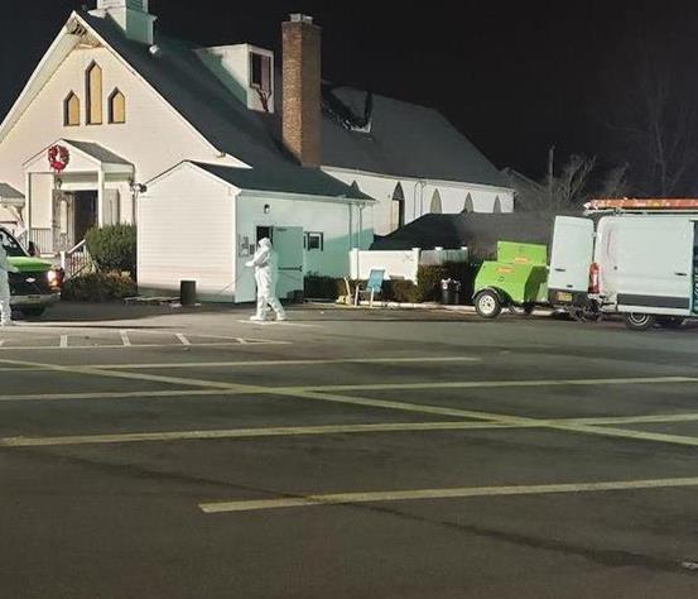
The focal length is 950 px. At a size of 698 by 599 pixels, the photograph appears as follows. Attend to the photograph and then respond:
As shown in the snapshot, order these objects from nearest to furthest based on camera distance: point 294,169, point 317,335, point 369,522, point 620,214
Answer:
1. point 369,522
2. point 317,335
3. point 620,214
4. point 294,169

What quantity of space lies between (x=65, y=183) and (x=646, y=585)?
25.9m

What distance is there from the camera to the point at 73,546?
490 centimetres

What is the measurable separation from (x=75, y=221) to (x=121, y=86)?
4.32 metres

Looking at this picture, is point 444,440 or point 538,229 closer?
point 444,440

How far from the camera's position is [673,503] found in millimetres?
5995

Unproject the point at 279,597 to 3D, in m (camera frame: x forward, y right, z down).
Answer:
(4.37, -0.32, 1.36)

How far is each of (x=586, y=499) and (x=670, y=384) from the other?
528 cm

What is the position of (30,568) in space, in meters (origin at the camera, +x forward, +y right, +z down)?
(4.61, -1.54, 1.30)

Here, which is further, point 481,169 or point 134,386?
point 481,169

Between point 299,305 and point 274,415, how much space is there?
14.9m

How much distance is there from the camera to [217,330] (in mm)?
15918

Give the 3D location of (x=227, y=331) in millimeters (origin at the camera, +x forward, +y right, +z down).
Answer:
(15713, -2005, 532)

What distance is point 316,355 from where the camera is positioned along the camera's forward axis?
1265 cm

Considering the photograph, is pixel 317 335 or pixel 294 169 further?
pixel 294 169

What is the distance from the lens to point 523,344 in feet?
47.8

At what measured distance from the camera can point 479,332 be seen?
54.0 ft

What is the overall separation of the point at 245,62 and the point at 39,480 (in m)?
24.9

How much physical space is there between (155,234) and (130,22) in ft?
27.7

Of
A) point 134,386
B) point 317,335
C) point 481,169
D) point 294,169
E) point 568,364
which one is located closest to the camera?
point 134,386

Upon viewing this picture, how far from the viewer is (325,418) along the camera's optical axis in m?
8.32

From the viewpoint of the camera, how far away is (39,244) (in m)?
27.7

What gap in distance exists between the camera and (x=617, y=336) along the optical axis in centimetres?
1624
